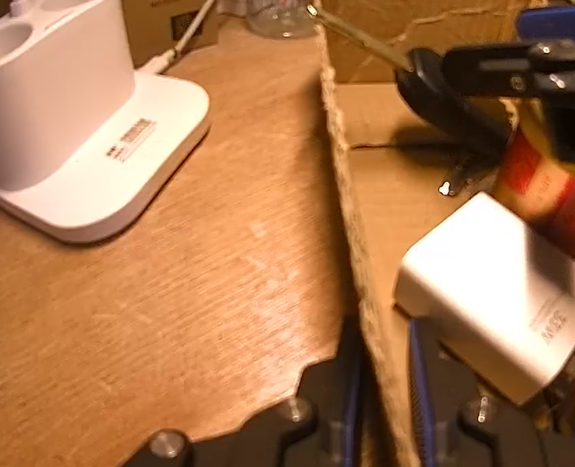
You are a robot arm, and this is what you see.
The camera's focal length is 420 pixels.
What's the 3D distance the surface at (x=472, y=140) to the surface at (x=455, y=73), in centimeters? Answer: Best guess: 4.3 centimeters.
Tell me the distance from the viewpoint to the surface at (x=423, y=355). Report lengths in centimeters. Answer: I'd estimate 9.5 centimeters.
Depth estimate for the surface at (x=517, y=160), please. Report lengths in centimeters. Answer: Its depth is about 11.6 centimeters.
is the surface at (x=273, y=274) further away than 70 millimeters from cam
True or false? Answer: true
